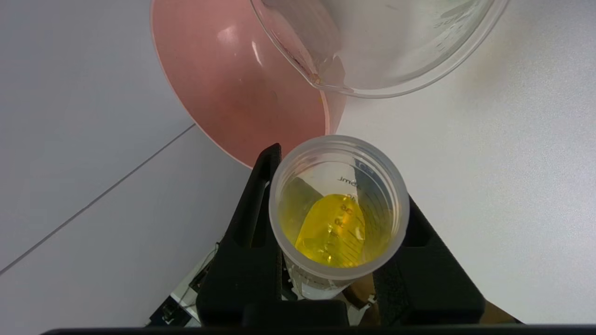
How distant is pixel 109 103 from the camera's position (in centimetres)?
28.0

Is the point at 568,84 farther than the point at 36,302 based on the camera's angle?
No

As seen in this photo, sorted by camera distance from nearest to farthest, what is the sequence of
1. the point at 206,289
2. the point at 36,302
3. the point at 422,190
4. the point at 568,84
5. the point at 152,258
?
the point at 206,289
the point at 568,84
the point at 422,190
the point at 36,302
the point at 152,258

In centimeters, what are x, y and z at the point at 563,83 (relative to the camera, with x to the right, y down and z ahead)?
(14.5, -4.4, 16.0)

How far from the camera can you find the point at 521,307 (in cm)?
29.1

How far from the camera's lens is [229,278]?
0.069m

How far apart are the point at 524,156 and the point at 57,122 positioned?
0.354 m

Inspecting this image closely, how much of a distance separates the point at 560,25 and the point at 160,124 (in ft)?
1.167

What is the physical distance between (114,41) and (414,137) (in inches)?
10.37

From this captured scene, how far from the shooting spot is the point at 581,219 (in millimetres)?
202

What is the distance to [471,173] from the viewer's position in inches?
9.01

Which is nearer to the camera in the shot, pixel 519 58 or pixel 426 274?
pixel 426 274

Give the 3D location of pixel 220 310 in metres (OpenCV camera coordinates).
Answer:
(-0.016, 0.031, 0.064)

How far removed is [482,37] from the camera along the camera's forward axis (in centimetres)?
16.2

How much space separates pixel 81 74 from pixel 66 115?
1.49 inches

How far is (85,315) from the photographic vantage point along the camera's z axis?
0.391 meters

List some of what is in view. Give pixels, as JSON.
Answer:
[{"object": "yellow test tube", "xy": [339, 210]}]

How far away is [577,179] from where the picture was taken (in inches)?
7.37
